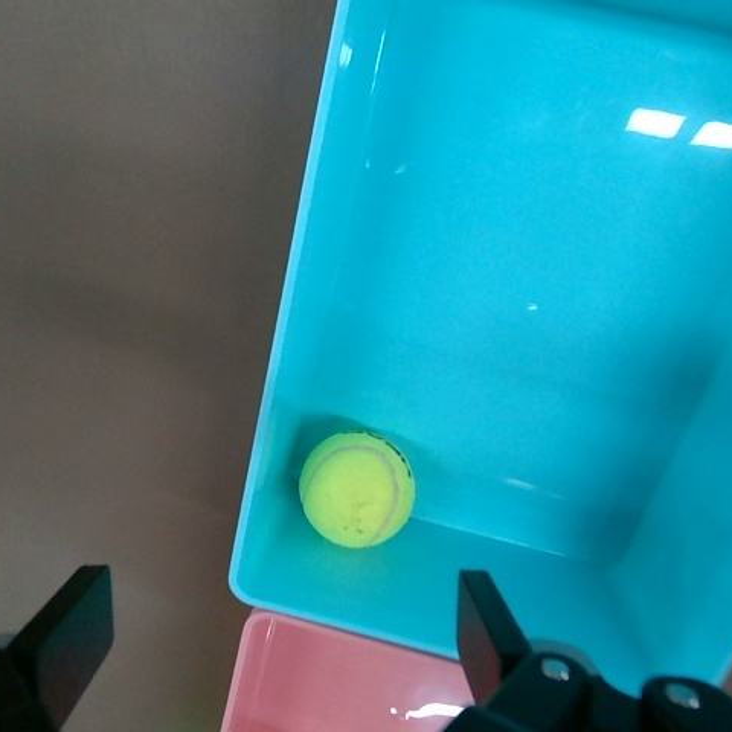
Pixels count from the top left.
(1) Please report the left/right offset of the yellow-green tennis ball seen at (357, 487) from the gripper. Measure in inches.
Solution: right: 1.1 in
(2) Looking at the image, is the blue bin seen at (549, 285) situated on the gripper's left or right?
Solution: right
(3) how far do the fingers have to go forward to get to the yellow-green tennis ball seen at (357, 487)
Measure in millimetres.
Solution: approximately 143 mm
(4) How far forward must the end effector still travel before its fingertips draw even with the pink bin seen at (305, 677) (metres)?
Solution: approximately 0.249 m
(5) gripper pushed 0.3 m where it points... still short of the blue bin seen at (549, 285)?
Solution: nope
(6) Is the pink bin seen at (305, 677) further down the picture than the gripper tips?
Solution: yep
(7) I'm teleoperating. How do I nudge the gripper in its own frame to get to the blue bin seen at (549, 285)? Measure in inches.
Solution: right: 5.1 in; up: 3.4 in; forward: 6.1 in
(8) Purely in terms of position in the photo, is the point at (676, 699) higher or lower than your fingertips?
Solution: lower
